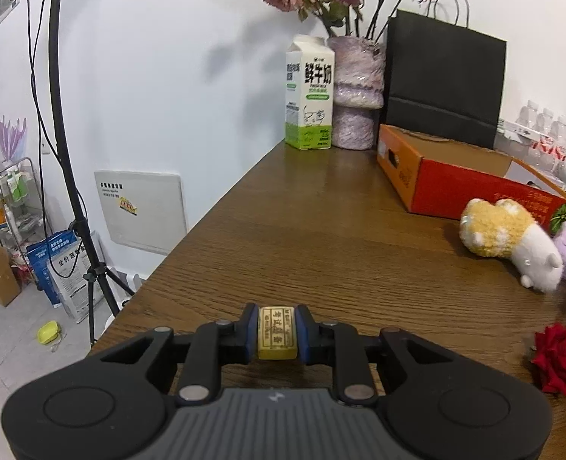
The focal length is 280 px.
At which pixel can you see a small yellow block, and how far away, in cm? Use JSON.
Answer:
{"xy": [276, 332], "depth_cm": 12.8}

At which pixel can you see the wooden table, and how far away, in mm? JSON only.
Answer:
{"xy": [317, 231], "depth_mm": 276}

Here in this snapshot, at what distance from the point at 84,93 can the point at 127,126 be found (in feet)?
0.877

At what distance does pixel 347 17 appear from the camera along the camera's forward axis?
42.4cm

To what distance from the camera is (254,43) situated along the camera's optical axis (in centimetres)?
59.4

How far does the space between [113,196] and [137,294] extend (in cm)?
94.0

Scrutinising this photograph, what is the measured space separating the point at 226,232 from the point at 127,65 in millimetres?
796

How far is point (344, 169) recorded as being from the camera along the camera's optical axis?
0.449 m

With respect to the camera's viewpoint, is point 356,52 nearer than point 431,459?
No

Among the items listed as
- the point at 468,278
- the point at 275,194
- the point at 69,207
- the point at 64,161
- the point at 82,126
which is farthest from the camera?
the point at 69,207

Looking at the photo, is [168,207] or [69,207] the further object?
[69,207]

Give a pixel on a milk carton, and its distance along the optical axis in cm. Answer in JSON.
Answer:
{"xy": [310, 97], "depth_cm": 48.7}

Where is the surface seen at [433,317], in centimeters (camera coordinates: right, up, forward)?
(11.2, -6.3, 18.0)

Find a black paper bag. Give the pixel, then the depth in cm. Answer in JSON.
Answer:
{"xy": [443, 80], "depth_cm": 44.3}

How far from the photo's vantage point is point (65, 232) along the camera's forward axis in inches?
40.52

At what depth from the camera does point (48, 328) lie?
0.860 m

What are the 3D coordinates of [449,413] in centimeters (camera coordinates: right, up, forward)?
(3.7, -4.0, 4.4)

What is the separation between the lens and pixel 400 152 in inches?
13.91

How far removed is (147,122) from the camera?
769 mm

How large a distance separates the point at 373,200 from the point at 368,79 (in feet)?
0.950

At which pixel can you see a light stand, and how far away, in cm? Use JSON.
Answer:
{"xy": [71, 178], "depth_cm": 47.4}

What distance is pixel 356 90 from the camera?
492mm
